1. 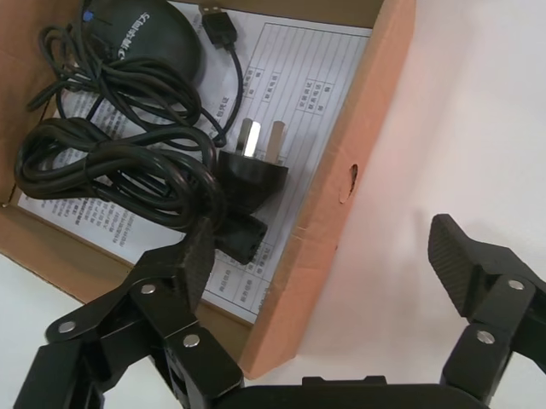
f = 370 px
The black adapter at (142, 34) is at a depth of 0.19 m.
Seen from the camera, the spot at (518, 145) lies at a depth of 0.15 m.
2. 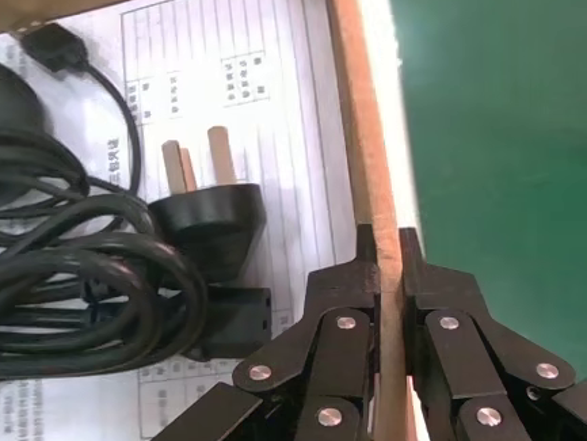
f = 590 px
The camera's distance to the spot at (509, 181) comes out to 0.89 m.
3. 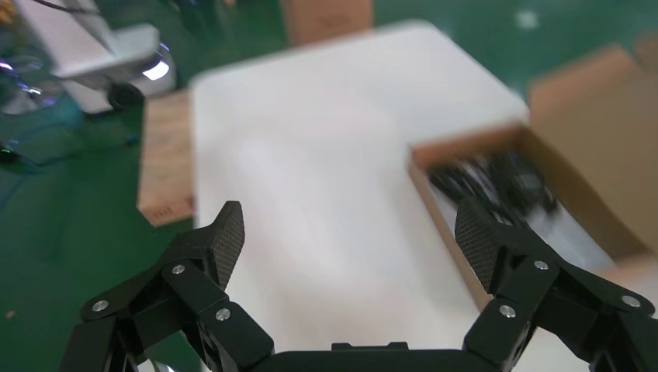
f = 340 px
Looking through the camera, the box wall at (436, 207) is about 0.42 m away.
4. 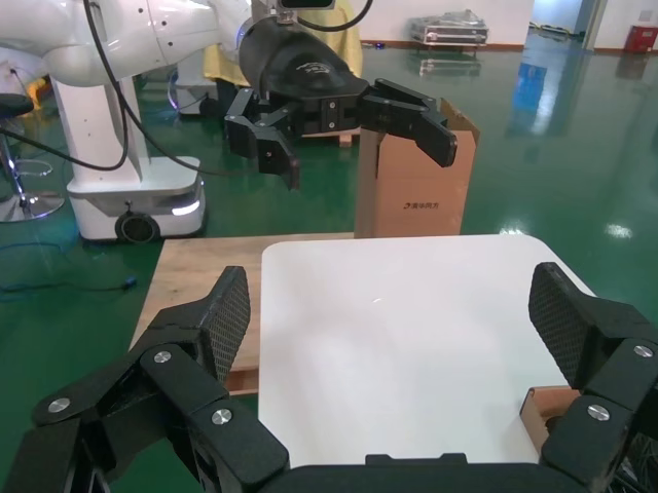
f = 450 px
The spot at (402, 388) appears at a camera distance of 0.57 m.
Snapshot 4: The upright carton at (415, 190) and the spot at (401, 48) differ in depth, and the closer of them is the upright carton at (415, 190).
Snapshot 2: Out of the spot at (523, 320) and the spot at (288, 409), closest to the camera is the spot at (288, 409).
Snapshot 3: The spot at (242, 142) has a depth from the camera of 0.59 m.
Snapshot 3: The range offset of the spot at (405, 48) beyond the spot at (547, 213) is 0.28 m.
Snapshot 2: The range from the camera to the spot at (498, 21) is 0.94 m.
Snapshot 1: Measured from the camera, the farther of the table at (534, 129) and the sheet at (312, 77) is the sheet.
